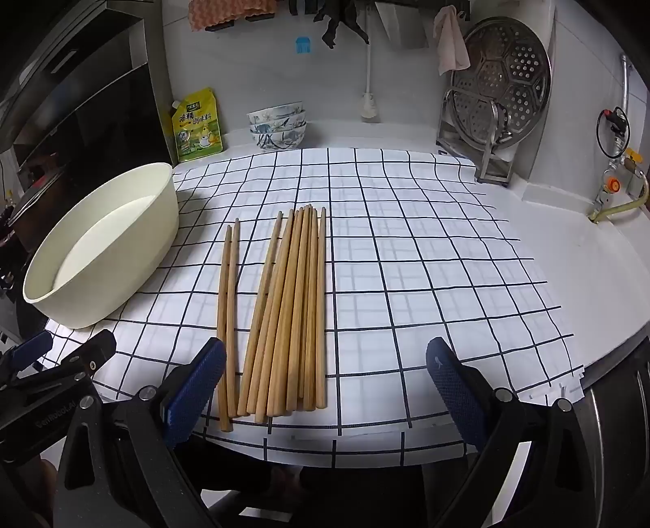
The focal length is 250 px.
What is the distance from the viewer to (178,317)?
0.206 meters

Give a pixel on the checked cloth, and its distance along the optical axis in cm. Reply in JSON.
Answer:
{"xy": [427, 264], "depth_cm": 24.7}

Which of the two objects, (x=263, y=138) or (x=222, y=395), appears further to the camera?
(x=263, y=138)

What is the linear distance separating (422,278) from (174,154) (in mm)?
626

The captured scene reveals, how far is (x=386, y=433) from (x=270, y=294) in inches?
5.95

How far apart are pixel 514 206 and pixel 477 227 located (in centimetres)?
15.2

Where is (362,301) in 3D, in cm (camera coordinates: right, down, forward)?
(3.2, 2.2, 21.8)

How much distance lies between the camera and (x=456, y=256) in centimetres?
25.4

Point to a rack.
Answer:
[500,85]

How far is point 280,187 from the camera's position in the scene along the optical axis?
36.3 cm

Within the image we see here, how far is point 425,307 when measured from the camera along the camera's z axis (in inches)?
8.30

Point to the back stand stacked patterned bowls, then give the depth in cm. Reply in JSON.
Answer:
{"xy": [278, 128], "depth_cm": 40.3}

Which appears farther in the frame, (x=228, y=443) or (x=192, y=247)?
(x=192, y=247)

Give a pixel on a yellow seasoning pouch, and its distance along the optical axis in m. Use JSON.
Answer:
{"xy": [197, 126], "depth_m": 0.472}

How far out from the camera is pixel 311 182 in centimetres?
36.9

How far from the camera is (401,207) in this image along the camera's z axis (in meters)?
0.319

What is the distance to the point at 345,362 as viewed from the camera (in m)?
0.180

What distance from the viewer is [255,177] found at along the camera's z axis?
38.8 centimetres

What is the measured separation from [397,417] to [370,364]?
0.153 ft

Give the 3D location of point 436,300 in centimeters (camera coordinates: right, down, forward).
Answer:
(10.2, 2.1, 21.5)

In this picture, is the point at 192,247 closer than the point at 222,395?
No
